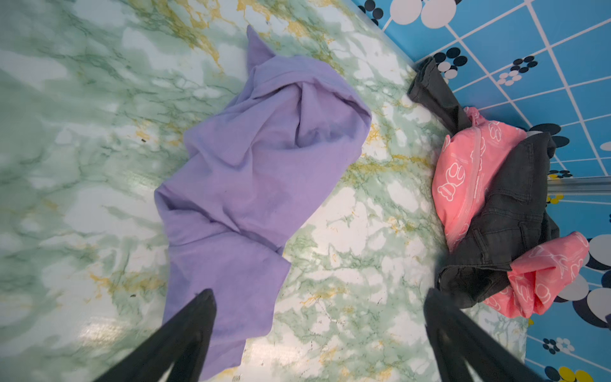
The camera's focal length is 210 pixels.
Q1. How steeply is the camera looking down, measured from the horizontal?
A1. 67°

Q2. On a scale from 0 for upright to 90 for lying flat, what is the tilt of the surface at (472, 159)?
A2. 77°

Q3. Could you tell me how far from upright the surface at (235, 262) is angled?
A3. 85°

